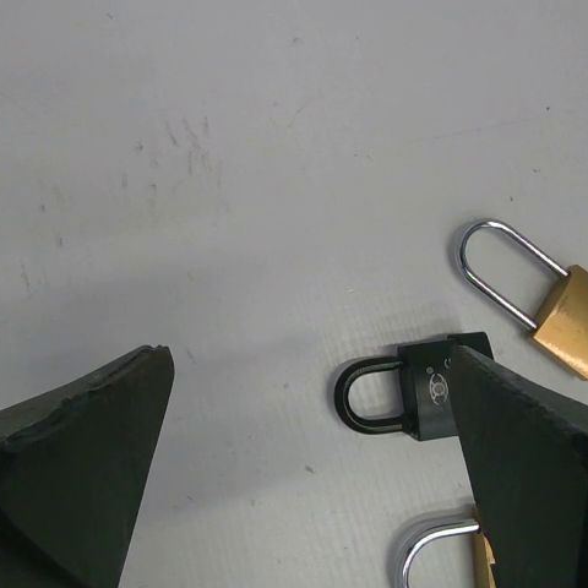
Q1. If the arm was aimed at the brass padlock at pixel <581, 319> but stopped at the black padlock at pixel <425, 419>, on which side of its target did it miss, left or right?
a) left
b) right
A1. a)

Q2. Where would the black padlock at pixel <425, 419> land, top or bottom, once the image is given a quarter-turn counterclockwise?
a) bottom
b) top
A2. b)

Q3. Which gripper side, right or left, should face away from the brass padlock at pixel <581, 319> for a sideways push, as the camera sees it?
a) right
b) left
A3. b)

